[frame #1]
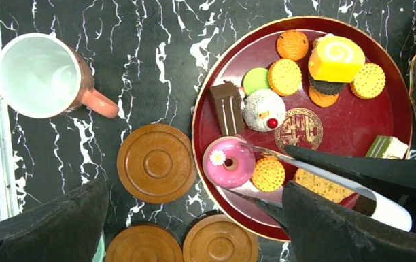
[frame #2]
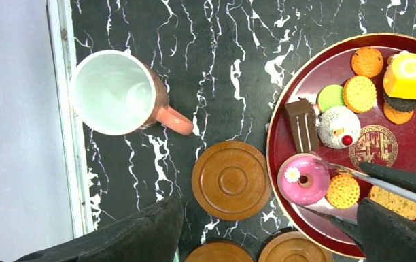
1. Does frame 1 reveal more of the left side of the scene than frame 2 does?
No.
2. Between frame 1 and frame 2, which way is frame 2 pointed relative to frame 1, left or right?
Left.
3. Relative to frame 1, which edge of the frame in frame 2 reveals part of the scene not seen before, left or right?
Left.
